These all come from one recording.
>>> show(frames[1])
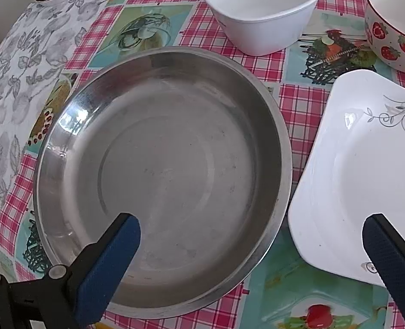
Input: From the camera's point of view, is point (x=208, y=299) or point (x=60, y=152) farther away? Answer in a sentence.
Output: Out of point (x=60, y=152) and point (x=208, y=299), the one further from the camera is point (x=60, y=152).
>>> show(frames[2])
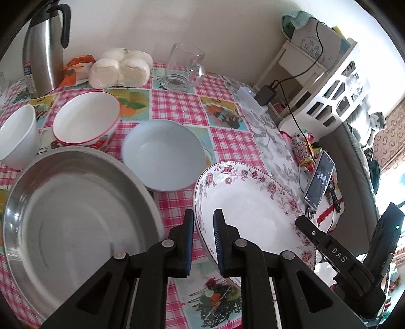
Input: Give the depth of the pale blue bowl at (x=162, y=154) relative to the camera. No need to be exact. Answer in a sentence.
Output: The pale blue bowl at (x=162, y=154) has a depth from the camera of 226 mm.
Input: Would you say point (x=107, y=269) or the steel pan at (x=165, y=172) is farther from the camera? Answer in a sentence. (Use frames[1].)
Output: For point (x=107, y=269) versus the steel pan at (x=165, y=172), the deeper object is the steel pan at (x=165, y=172).
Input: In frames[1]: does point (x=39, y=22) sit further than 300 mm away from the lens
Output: yes
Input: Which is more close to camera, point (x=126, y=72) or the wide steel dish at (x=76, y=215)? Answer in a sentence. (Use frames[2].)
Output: Looking at point (x=126, y=72) and the wide steel dish at (x=76, y=215), what sits nearer the lens is the wide steel dish at (x=76, y=215).
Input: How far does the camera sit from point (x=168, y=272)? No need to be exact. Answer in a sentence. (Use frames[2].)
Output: Point (x=168, y=272) has a depth from the camera of 64 mm.
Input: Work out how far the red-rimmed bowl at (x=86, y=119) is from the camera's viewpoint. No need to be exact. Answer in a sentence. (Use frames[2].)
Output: The distance between the camera and the red-rimmed bowl at (x=86, y=119) comes out to 208 mm.
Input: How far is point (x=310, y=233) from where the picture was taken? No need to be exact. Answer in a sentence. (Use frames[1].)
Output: The distance from the camera to point (x=310, y=233) is 159 mm.
